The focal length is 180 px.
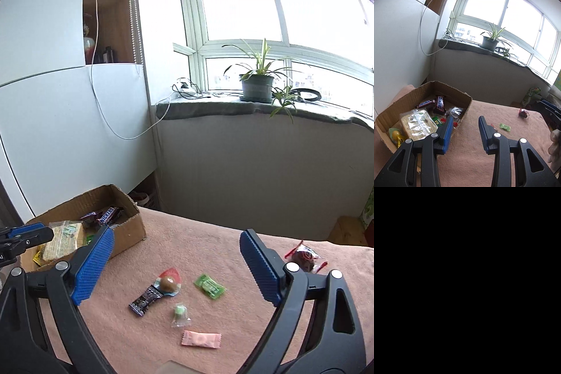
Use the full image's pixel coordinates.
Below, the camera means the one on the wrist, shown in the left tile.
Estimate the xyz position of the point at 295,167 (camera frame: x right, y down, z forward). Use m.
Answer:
(0.437, -0.075, 0.616)

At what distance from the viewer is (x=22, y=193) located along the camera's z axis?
0.994ft

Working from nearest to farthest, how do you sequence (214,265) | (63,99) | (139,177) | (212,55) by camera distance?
(214,265), (63,99), (139,177), (212,55)

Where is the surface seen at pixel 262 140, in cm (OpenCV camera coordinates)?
(29.2, -17.7, 62.3)

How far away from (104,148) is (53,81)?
0.983 feet

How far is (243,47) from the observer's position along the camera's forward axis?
98.2 cm

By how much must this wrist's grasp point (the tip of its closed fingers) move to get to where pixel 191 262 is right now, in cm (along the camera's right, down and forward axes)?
(1.7, 9.6, 15.5)

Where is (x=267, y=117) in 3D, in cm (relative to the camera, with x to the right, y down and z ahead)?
(30.2, -25.4, 57.2)

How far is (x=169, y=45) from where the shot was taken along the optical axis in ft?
2.45

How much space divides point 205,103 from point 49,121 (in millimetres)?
551

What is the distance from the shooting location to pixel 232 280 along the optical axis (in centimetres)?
24.7

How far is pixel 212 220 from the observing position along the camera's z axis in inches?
36.40

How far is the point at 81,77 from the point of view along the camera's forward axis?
390 mm

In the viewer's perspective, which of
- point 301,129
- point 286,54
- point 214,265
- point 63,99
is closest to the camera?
point 214,265

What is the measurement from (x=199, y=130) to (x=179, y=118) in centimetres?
10.3

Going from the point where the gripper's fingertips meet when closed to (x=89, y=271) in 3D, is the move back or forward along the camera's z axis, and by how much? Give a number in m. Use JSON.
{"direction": "back", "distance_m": 0.057}

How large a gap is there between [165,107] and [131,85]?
0.18 m

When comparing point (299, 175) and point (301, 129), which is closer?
point (301, 129)

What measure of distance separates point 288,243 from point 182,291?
0.21 metres

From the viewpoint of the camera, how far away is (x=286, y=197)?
0.69 metres

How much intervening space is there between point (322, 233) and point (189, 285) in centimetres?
83.9

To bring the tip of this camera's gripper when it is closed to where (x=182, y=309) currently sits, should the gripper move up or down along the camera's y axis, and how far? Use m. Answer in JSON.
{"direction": "down", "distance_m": 0.135}

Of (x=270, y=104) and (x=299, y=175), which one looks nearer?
(x=270, y=104)

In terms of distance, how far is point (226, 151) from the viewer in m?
0.71

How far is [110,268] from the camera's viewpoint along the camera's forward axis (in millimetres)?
273

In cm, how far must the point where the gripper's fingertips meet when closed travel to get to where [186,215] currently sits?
86.2

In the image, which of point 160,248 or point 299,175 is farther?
point 299,175
